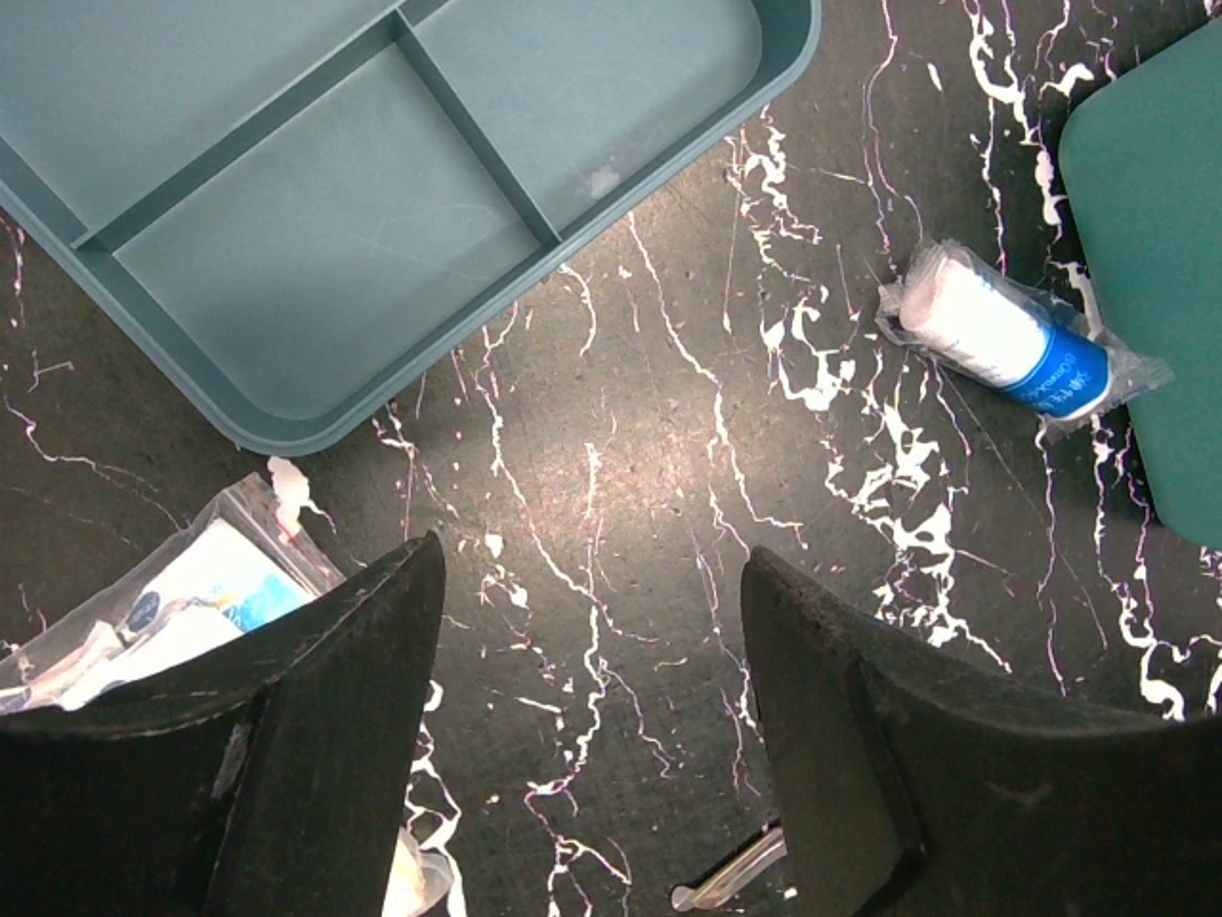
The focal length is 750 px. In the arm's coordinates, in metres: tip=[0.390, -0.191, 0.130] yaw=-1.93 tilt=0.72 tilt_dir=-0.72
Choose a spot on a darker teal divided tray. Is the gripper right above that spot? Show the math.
Darker teal divided tray: at (384, 191)
Spot straight below the gripper: (498, 454)
Offset right in the picture ≈ -0.032 m
Offset up in the picture ≈ 0.083 m
Picture right, in the arm's axes = (cos(yaw), sin(yaw)) = (cos(-1.93), sin(-1.93)) = (-0.352, -0.936)
Picture up, in the arm's axes = (-sin(yaw), cos(yaw)) = (0.936, -0.352)
Move = offset right * picture right + offset up * picture up = -0.032 * (-0.352, -0.936) + 0.083 * (0.936, -0.352) = (0.089, 0.001) m
Goal = tip + move = (0.390, -0.191) + (0.089, 0.001) = (0.479, -0.190) m
Length of the move = sqrt(0.089^2 + 0.001^2) = 0.089 m
Lined up (within 0.02 m)? 0.089 >= 0.02, so no
